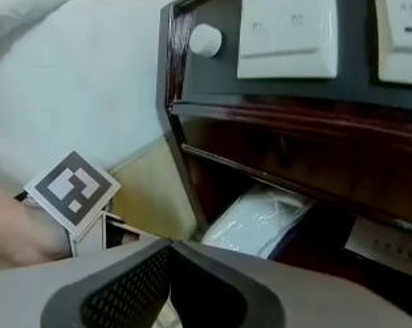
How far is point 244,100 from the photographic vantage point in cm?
18.7

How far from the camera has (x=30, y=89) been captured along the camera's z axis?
182 mm

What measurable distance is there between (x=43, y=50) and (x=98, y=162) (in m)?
0.181

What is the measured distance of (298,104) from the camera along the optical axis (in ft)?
0.501

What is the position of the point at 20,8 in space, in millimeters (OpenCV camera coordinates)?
(-218, -185, 132)

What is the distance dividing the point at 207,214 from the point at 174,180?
0.315ft

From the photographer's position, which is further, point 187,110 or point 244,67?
point 187,110

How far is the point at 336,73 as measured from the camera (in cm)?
12.4

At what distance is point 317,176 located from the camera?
6.50 inches

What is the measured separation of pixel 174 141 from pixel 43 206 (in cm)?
21.0

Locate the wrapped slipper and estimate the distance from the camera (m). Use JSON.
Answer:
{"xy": [253, 223], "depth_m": 0.316}

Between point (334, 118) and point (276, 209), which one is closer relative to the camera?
point (334, 118)

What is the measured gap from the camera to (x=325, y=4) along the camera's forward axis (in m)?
0.112

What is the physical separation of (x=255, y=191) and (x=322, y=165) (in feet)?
0.654

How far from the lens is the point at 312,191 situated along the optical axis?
0.176 meters

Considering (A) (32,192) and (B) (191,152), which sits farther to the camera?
(B) (191,152)

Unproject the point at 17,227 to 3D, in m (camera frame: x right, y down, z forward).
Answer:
(-0.158, 0.061, 0.126)

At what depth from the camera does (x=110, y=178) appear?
18.3 centimetres
